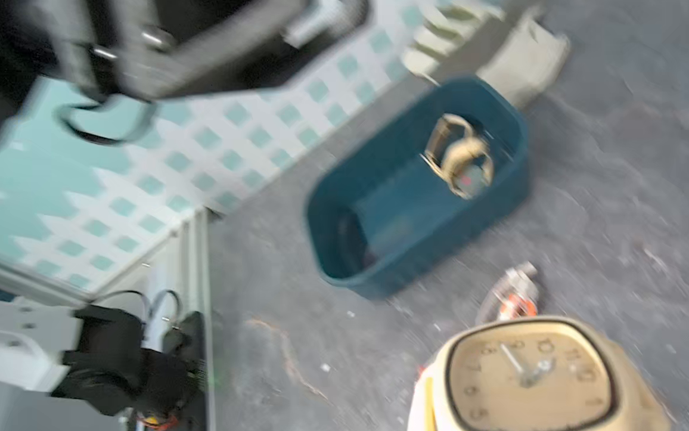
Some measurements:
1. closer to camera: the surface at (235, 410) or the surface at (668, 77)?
The surface at (668, 77)
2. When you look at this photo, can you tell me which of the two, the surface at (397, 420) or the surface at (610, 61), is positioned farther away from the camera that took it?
The surface at (610, 61)
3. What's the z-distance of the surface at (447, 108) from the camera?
483 millimetres
